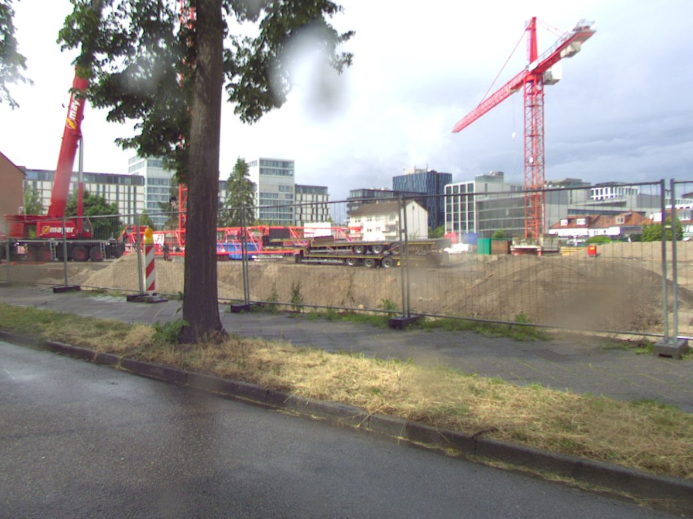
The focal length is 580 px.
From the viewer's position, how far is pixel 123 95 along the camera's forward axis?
27.7 ft

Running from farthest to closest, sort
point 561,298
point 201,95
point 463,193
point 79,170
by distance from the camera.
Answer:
point 79,170 → point 561,298 → point 463,193 → point 201,95

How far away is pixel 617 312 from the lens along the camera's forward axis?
2871 centimetres

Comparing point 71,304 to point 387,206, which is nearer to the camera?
point 387,206

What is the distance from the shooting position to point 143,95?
817 cm

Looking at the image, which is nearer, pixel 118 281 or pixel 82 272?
pixel 118 281

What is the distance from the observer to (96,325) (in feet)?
30.2

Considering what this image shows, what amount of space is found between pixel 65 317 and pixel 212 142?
5.15m

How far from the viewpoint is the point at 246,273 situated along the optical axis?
11085mm

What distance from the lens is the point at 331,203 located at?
392 inches

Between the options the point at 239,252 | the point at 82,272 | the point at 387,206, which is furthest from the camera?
the point at 82,272

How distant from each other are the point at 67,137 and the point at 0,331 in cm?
4492

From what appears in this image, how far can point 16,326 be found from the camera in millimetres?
9165

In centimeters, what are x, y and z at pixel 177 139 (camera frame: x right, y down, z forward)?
(-303, -208, 1005)

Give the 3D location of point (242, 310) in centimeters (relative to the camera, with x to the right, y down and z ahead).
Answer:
(-198, 94, 1094)

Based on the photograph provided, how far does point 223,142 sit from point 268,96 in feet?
4.87

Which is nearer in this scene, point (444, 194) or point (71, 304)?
point (444, 194)

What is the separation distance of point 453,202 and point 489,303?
23178 mm

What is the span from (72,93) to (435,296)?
2801 centimetres

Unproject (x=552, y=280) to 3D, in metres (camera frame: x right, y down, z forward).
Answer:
(9.98, 0.96, 30.49)

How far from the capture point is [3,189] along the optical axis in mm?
60103

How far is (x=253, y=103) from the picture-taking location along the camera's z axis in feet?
28.6

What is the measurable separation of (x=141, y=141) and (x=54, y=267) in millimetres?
36954
